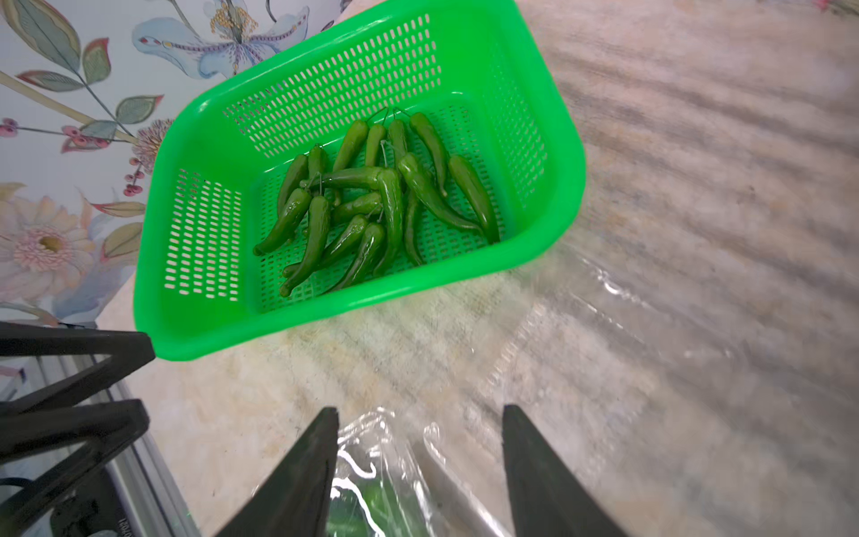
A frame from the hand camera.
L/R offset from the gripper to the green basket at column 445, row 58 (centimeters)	2.5 right
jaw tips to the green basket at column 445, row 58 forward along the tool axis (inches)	11.9
